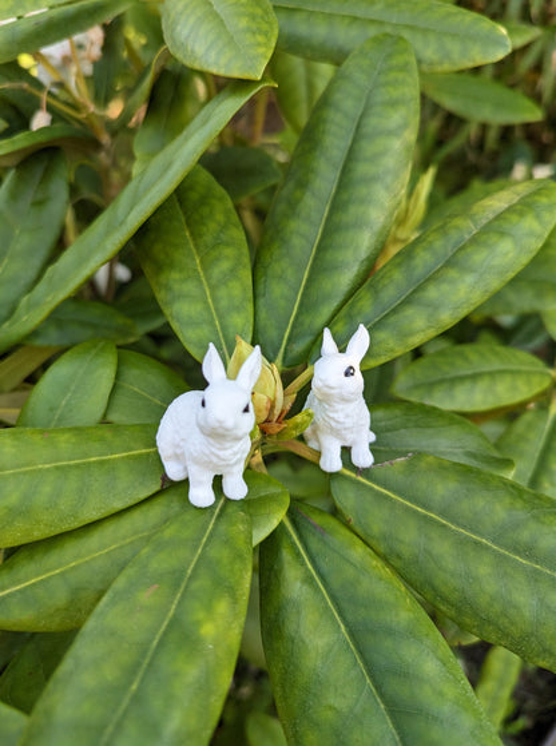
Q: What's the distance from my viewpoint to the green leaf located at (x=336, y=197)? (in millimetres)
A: 263 millimetres
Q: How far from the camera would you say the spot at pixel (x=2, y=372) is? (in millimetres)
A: 286 millimetres
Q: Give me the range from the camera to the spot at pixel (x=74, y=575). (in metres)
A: 0.219 metres
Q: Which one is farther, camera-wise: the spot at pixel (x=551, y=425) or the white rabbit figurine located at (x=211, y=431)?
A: the spot at pixel (x=551, y=425)
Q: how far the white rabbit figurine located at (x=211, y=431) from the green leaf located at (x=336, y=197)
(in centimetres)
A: 8.8 centimetres
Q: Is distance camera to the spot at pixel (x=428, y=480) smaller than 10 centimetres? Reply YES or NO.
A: NO
